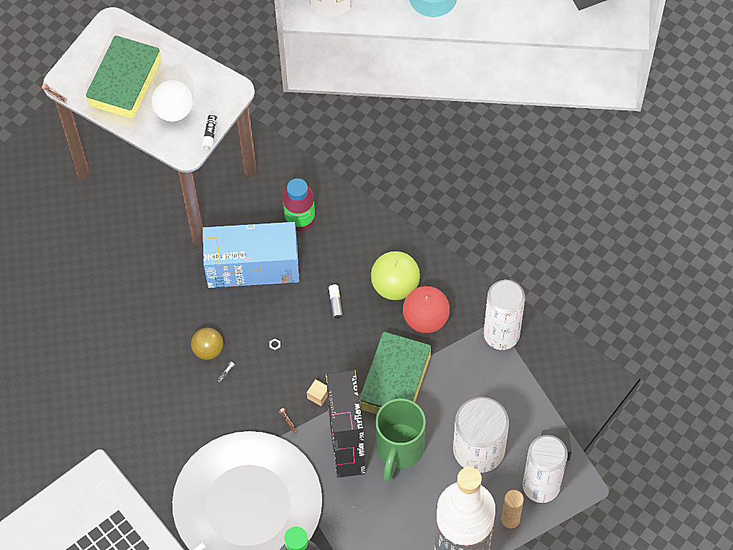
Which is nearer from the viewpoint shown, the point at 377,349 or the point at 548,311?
the point at 377,349

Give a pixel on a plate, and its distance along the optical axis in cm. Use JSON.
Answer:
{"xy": [245, 493], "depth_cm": 268.1}

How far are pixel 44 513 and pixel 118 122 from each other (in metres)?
0.558

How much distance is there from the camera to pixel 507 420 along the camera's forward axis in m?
2.613

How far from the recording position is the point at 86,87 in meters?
2.694

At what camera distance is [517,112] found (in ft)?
12.364

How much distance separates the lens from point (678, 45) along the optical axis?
12.577 ft

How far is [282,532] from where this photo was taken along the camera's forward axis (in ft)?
8.704

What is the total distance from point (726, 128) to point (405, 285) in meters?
1.217

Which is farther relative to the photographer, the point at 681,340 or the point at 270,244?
the point at 681,340

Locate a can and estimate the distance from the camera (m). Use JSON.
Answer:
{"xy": [480, 434], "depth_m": 2.602}

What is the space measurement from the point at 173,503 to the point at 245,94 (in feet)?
1.917

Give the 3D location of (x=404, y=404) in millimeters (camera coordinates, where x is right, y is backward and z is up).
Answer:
(54, -2656, -182)

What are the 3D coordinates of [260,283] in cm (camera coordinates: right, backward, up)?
(-15.8, -282.5, -1.2)

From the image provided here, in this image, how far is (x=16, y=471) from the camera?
2.704 meters

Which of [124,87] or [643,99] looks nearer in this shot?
[124,87]

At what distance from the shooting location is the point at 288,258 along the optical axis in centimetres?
276.1

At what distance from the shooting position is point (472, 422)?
2.610m

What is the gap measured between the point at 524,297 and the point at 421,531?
0.358 metres
